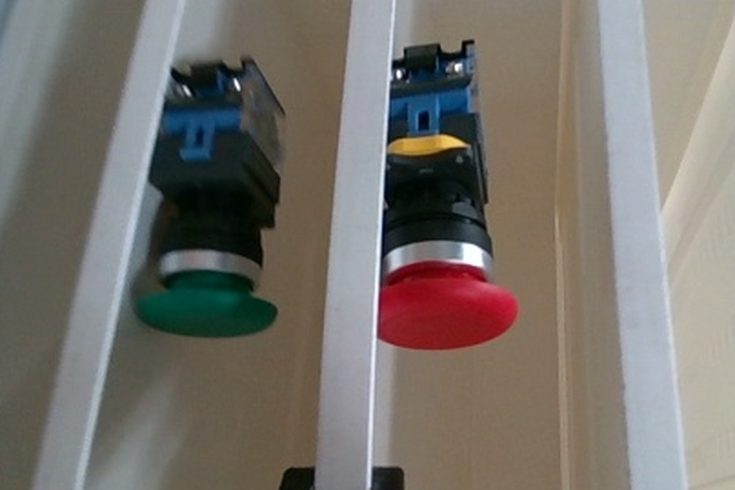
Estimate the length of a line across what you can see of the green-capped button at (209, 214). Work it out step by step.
Real size ≈ 8.1 cm
Opposite edges: (205, 337), (215, 61)
Apparent size = √((215 − 205)² + (337 − 61)²) = 276 px
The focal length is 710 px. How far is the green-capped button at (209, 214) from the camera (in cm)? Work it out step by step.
Depth = focal length × real size ÷ apparent size = 710 × 8.1 ÷ 276 = 20.8 cm
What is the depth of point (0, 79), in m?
0.236
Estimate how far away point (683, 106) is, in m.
0.348
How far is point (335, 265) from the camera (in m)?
0.162
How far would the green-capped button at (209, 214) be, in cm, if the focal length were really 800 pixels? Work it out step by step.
Depth = focal length × real size ÷ apparent size = 800 × 8.1 ÷ 276 = 23.5 cm
